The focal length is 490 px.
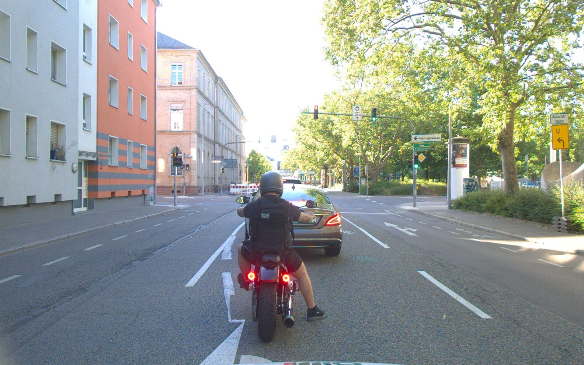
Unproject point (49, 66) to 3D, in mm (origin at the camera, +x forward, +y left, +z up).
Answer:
(17340, 8722, 3797)

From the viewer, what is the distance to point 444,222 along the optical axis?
1965 centimetres

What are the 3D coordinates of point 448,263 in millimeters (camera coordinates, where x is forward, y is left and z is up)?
(9527, -2947, -1548)

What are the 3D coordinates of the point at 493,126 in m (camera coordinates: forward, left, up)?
(21.77, -8.74, 2.23)

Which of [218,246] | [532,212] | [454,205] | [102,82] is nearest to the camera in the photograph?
[218,246]

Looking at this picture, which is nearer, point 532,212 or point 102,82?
point 532,212

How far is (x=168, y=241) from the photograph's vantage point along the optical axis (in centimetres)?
1286

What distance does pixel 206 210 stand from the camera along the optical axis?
86.2ft

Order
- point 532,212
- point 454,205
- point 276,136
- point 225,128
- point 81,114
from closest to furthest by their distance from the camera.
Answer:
point 532,212, point 81,114, point 454,205, point 276,136, point 225,128

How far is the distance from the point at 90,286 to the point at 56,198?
1219 cm

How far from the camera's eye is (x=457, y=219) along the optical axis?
20202 mm

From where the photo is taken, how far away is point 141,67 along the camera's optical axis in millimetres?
28139

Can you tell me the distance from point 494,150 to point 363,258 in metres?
17.5

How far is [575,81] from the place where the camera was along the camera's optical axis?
22.6 metres

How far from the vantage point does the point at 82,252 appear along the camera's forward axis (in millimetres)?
10918

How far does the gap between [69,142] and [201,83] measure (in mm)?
33443

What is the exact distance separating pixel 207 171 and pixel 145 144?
27296 mm

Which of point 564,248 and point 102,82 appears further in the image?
point 102,82

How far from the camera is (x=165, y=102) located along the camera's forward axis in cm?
4815

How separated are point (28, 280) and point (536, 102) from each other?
73.2 ft

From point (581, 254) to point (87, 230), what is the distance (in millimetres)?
13617

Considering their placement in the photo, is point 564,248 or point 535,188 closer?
point 564,248

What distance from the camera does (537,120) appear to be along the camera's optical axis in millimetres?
22037
